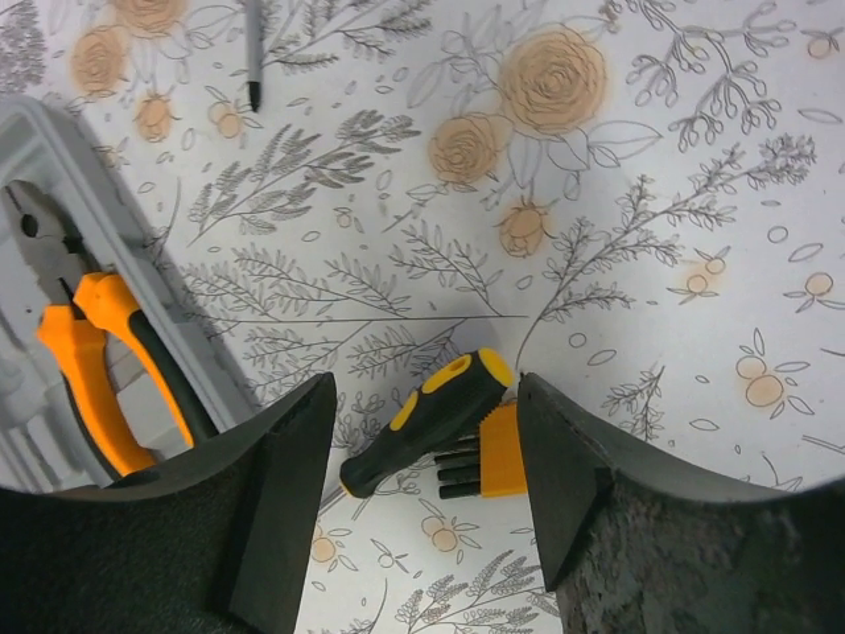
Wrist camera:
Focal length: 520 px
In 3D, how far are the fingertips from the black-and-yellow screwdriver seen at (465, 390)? around 4.0 centimetres
